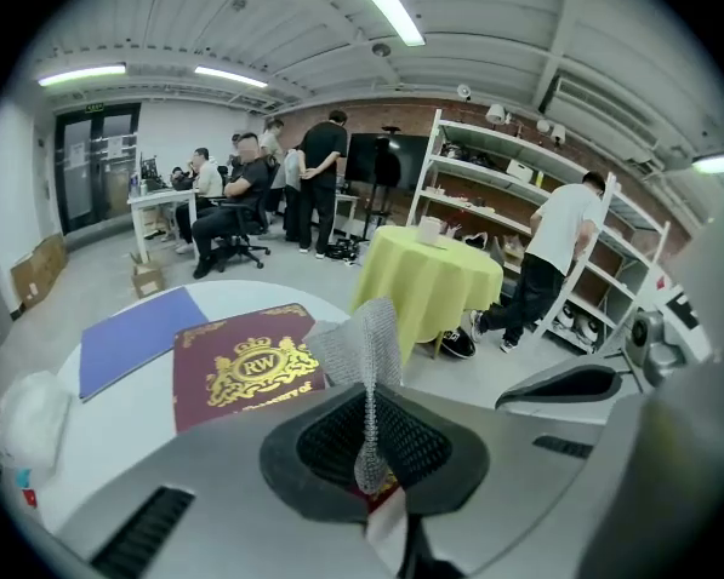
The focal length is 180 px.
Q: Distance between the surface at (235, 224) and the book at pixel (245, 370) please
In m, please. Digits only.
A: 1.745
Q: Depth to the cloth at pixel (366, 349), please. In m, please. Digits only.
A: 0.118
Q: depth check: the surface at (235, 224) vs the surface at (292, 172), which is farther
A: surface at (292, 172)
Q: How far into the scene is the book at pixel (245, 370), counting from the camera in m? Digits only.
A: 0.140
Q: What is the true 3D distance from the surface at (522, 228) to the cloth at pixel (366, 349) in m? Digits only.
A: 2.235
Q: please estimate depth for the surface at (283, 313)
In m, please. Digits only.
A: 0.219
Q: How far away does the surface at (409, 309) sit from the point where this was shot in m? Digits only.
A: 0.655
